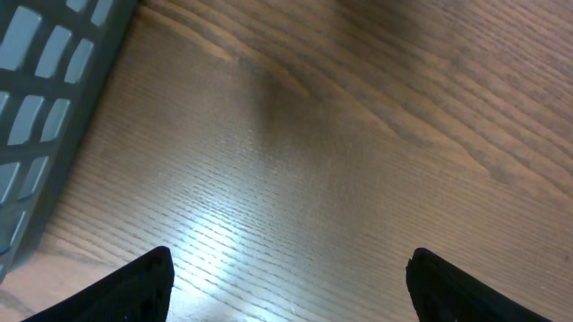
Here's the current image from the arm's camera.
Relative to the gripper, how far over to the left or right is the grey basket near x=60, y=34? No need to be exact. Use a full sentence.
The off-center distance of the grey basket from the gripper centerline is 110 mm to the left.

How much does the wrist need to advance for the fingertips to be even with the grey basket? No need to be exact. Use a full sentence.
The remaining forward travel before the fingers are even with the grey basket is 81 mm.

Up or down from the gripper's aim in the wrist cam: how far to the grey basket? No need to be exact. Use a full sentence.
Measured in the wrist cam image, the grey basket's vertical distance from the end effector's aim line is 66 mm up.

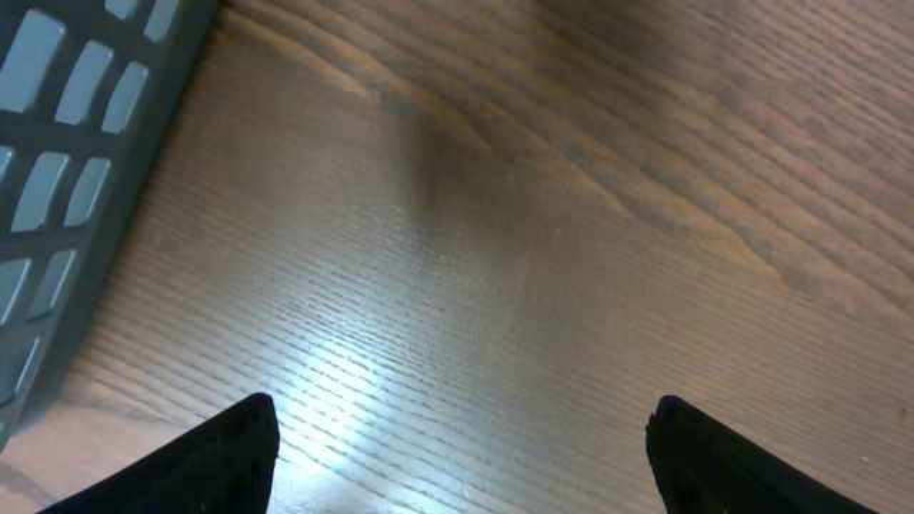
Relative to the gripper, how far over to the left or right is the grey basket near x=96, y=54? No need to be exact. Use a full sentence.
The off-center distance of the grey basket from the gripper centerline is 110 mm to the left.

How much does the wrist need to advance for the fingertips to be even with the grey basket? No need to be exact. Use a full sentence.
The remaining forward travel before the fingers are even with the grey basket is 81 mm.

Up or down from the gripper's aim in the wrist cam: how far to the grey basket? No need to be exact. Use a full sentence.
Measured in the wrist cam image, the grey basket's vertical distance from the end effector's aim line is 66 mm up.

